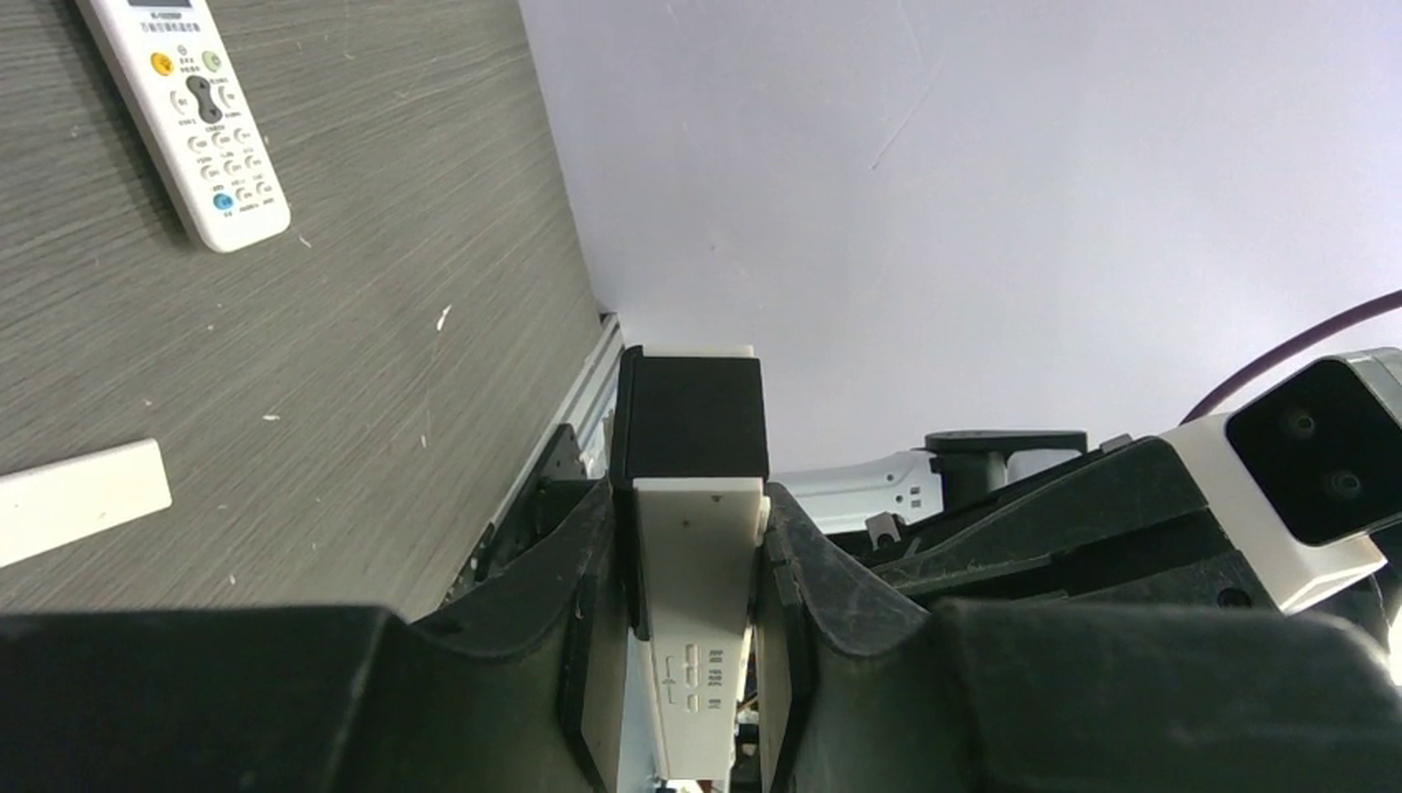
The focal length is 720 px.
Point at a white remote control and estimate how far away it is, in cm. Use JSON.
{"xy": [157, 33], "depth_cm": 27.4}
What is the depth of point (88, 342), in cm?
26.3
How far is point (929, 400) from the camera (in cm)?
84.4
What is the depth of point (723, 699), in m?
0.15
